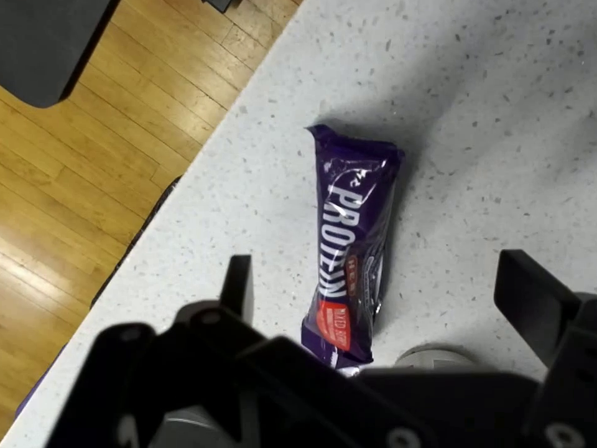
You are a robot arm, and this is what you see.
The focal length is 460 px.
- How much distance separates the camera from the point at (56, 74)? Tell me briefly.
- Around 29.3 cm.
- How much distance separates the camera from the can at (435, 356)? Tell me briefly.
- Around 27.0 cm.
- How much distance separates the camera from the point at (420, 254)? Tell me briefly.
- Around 24.4 cm.
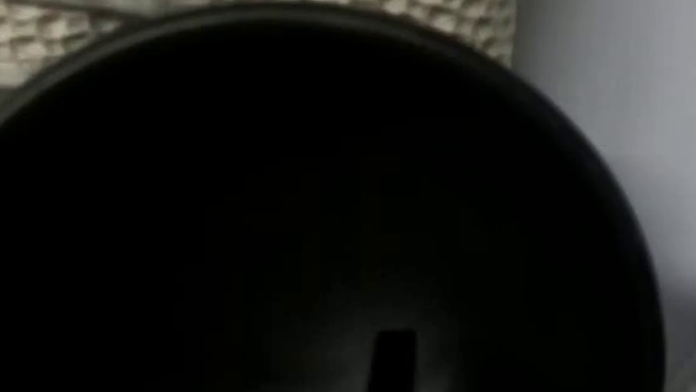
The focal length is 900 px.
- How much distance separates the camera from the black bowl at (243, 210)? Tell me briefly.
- Around 17.3 cm.
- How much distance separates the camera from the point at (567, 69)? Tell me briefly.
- Around 19.8 cm.
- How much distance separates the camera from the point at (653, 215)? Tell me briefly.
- Around 20.1 cm.
